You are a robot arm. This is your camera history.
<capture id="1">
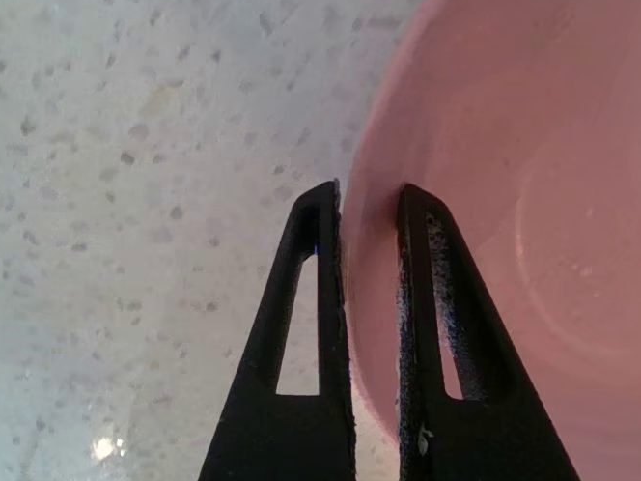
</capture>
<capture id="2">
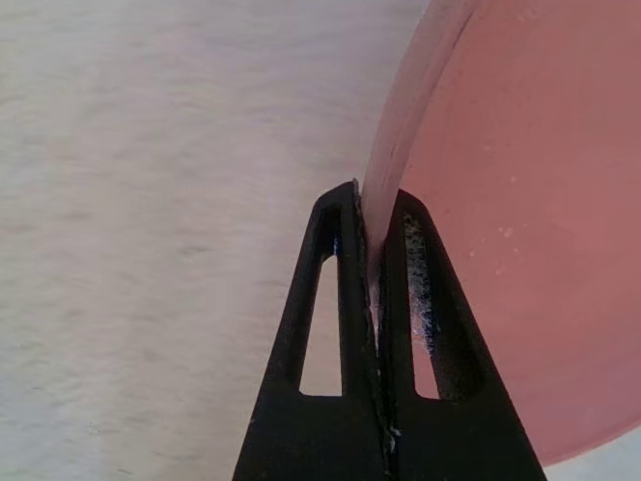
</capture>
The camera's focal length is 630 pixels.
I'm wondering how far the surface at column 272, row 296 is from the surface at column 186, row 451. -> Roughly 7.5 cm.
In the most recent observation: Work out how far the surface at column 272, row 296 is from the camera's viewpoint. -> 23.0 cm from the camera.
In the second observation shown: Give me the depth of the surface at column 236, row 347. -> The camera is 23.5 cm from the surface at column 236, row 347.
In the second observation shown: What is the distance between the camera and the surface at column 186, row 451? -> About 24.8 cm from the camera.
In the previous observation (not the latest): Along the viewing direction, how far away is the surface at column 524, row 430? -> It's 8.2 cm away.
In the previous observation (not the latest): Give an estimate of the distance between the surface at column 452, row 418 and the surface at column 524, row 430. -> Somewhere around 0.9 cm.
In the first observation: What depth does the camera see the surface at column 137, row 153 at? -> The surface at column 137, row 153 sits about 13.4 cm away.
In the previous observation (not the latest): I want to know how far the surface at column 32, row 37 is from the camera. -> It's 11.8 cm away.
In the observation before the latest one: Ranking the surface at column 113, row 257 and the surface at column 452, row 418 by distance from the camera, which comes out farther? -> That's the surface at column 113, row 257.
